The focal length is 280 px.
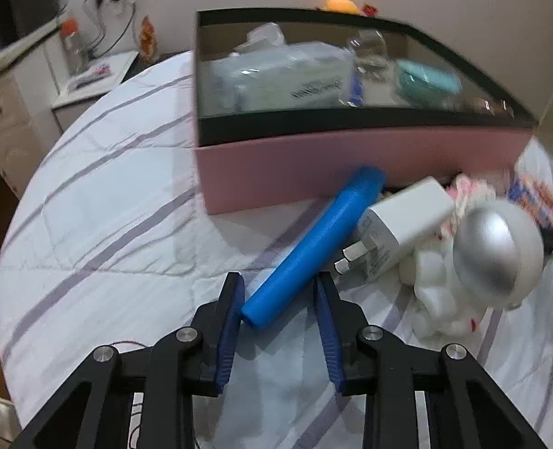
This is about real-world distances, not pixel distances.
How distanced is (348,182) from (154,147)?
0.130 m

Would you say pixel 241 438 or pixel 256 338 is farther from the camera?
pixel 256 338

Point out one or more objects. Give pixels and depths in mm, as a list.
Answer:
- pink box (329, 167): 142 mm
- blue tube (315, 247): 116 mm
- bed (108, 227): 136 mm

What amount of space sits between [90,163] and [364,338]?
0.638 feet

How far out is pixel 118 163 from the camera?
0.166 meters

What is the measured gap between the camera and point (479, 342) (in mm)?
110

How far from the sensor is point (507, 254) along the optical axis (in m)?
0.077

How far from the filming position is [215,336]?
79 mm

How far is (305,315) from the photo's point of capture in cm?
11.8

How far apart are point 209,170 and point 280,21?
249 millimetres

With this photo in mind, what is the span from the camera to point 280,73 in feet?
0.429

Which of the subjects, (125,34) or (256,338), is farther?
(125,34)

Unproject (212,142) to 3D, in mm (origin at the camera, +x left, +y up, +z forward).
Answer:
(27, 35, 114)

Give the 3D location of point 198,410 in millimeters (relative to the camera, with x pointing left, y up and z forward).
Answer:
(30, -74, 91)

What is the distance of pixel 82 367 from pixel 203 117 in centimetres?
10.0

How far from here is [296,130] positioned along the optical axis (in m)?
0.120

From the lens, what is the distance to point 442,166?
166 mm

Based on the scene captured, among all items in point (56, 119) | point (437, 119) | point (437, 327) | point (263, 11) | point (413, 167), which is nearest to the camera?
point (437, 327)
